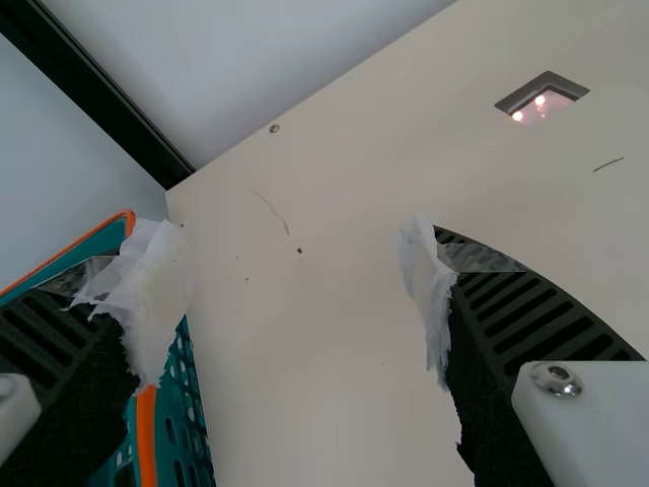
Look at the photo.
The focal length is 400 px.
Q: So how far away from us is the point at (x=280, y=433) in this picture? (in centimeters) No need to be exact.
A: 29 centimeters.
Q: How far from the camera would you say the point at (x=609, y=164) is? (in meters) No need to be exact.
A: 0.30 meters.
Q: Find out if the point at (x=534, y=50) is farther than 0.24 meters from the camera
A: Yes.
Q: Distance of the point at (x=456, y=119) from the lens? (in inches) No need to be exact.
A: 16 inches.
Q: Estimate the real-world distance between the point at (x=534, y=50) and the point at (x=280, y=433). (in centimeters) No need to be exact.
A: 44 centimeters.
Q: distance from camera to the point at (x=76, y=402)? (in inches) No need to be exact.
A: 3 inches.
